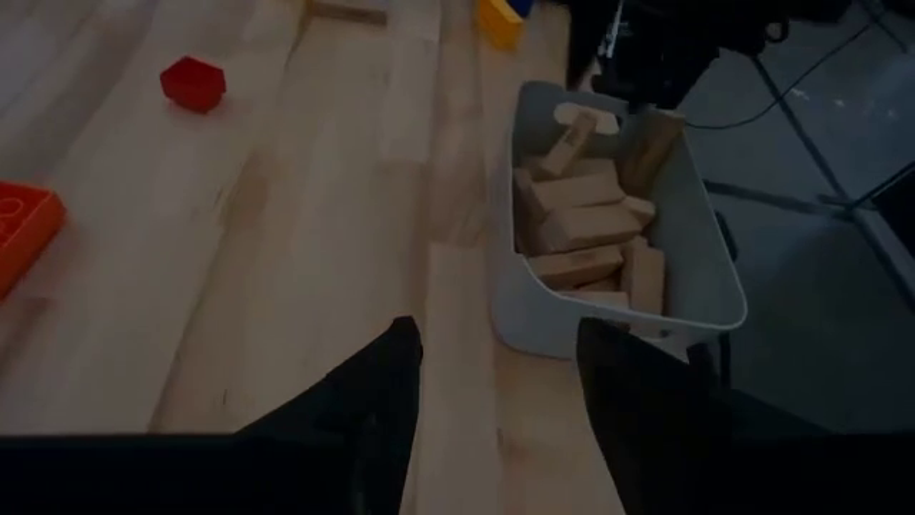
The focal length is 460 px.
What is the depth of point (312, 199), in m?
0.34
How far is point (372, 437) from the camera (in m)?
0.07
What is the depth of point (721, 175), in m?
1.96
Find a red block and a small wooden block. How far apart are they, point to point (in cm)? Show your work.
Red block: pixel (192, 79), depth ≈ 34.5 cm
Small wooden block: pixel (579, 228), depth ≈ 30.6 cm
Difference in the image plane ≈ 30.3 cm
Depth difference = 34.5 - 30.6 = 3.9 cm
Distance = sqrt(difference in the image plane^2 + depth difference^2) = sqrt(30.3^2 + 3.9^2) = 30.5 cm
